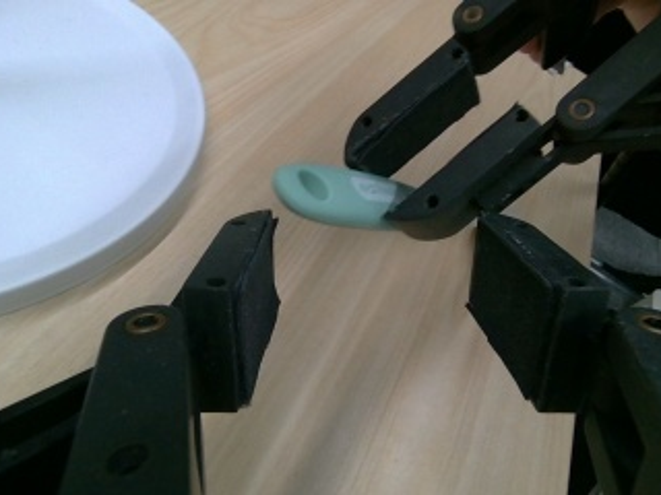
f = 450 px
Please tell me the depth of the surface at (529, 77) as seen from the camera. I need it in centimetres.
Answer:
36.9
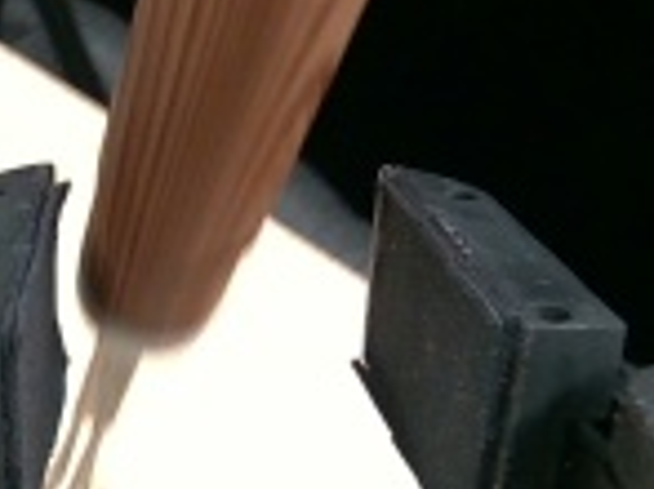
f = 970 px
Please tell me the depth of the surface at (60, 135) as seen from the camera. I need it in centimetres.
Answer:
57.9
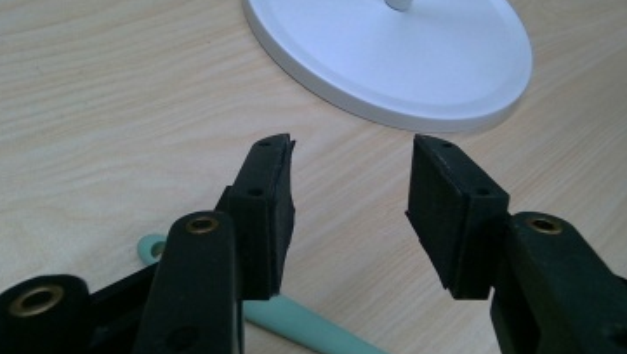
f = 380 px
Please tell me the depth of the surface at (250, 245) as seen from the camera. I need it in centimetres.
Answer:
8.1
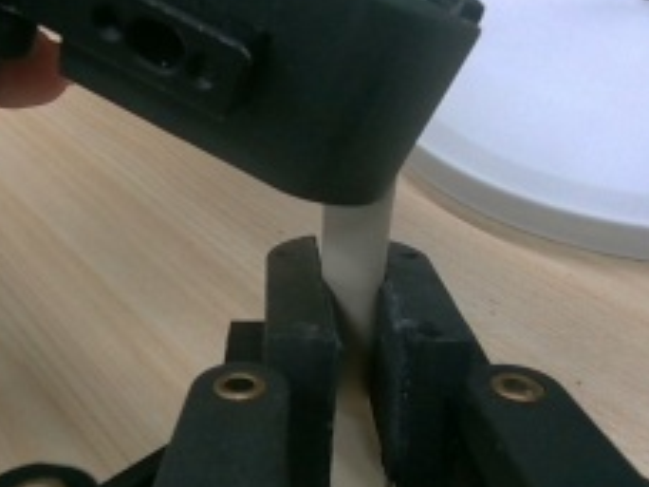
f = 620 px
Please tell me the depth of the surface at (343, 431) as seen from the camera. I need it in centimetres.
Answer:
9.1
